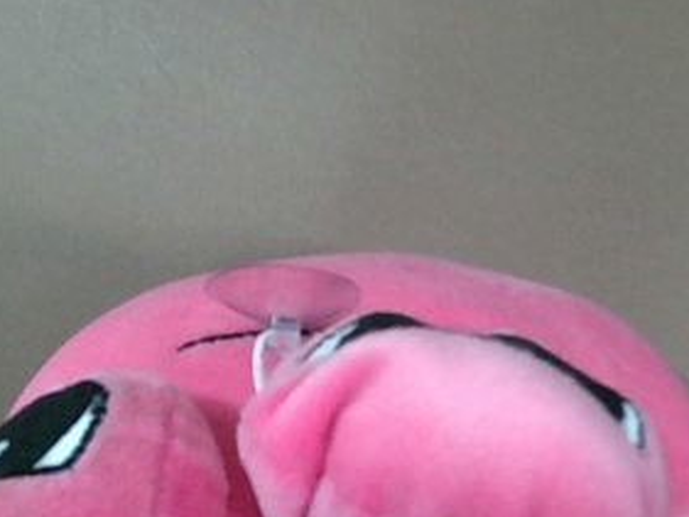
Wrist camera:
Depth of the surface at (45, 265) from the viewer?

Roughly 32.2 centimeters from the viewpoint.

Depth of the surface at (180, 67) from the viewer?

Roughly 31.7 centimeters from the viewpoint.

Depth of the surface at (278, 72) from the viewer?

Roughly 31.2 centimeters from the viewpoint.

